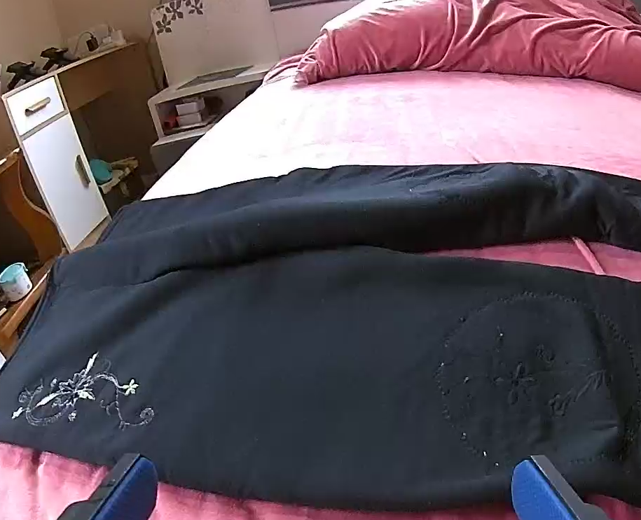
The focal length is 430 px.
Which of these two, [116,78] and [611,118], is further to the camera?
[116,78]

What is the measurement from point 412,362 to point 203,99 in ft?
5.697

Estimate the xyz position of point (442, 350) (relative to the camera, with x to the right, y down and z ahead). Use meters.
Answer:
(0.076, 0.056, 0.258)

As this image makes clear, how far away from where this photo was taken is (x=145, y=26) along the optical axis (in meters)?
1.757

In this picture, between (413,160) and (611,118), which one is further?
(611,118)

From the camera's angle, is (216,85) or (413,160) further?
(216,85)

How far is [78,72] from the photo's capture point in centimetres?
149.9

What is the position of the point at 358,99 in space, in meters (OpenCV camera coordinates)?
(0.073, -0.323, 0.820)

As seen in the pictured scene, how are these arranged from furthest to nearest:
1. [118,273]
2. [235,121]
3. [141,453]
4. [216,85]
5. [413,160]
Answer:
1. [216,85]
2. [235,121]
3. [413,160]
4. [118,273]
5. [141,453]

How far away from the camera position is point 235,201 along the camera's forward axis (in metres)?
0.476

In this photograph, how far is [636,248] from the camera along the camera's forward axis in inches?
12.09

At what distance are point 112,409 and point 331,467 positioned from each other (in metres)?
0.164

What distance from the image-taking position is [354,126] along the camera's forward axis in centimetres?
66.6

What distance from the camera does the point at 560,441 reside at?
0.189 metres

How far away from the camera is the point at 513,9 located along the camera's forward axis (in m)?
0.928

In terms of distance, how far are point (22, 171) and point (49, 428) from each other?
1.263m

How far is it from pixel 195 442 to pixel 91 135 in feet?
7.256

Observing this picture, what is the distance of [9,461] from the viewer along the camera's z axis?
9.77 inches

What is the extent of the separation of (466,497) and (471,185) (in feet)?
0.831

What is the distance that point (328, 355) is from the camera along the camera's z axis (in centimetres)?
27.2

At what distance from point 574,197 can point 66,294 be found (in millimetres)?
505

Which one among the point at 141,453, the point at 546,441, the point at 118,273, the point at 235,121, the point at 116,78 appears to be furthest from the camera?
the point at 116,78

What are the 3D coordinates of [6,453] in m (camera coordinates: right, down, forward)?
(-0.258, 0.144, 0.254)
